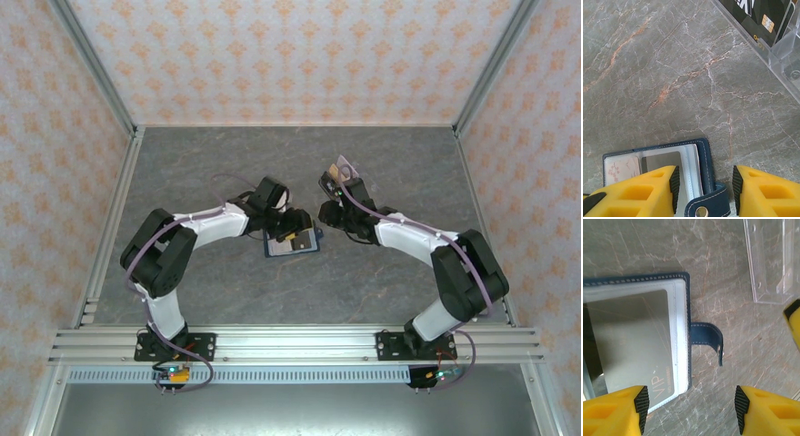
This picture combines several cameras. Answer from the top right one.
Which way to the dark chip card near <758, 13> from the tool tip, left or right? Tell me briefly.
Right, as far as I can tell.

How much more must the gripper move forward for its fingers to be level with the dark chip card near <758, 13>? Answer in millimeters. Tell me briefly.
About 71 mm.

